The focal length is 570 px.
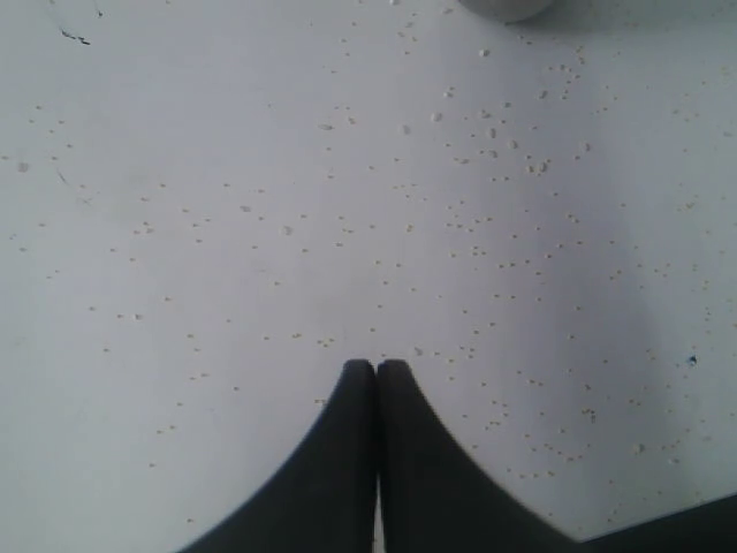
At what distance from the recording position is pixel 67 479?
0.265m

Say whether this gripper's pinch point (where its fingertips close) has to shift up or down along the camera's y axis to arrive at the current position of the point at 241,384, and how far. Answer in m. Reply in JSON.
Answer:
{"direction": "down", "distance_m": 0.034}

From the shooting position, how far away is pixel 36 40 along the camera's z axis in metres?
0.279

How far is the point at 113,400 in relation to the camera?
0.270m

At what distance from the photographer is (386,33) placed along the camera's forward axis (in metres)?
0.304

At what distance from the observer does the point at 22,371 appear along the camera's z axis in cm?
26.6

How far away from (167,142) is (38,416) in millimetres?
142

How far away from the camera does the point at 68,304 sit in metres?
0.271

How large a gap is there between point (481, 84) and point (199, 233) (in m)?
0.169

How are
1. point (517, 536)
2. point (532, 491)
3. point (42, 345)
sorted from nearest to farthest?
point (517, 536), point (42, 345), point (532, 491)

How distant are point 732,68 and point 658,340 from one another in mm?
163

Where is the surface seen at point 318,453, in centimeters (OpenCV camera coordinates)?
(-0.7, 2.9, 8.1)

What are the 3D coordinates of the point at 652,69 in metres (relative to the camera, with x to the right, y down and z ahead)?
(0.161, -0.102, 0.323)

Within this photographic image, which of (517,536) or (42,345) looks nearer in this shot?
(517,536)

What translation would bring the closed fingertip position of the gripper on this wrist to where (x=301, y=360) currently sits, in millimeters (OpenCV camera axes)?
(-35, 23, 164)

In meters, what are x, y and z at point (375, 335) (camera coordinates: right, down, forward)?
(0.005, 0.043, 0.290)

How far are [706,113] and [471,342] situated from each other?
189mm

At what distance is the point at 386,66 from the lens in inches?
11.92

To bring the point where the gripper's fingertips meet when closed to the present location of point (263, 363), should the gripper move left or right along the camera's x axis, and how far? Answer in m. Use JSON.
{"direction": "left", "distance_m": 0.053}

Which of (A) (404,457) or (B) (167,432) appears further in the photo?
(B) (167,432)

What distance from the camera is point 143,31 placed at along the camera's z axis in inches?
11.28

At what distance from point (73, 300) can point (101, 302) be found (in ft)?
0.042

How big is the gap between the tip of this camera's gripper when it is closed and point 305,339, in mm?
169

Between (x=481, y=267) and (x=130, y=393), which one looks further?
(x=481, y=267)

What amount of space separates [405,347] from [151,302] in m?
0.128

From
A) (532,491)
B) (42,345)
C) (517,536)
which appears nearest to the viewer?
(517,536)

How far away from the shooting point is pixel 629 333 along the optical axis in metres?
0.310
